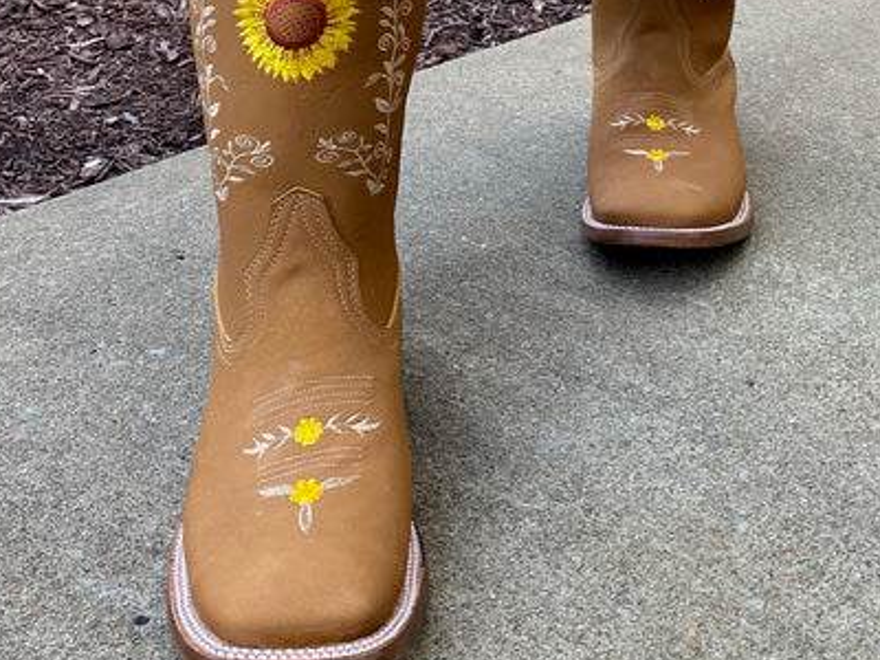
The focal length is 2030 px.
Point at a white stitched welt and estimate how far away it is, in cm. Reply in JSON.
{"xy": [295, 654], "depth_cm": 81.0}
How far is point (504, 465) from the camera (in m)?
0.947
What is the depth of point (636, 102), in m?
1.156
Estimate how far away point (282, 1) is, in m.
0.849
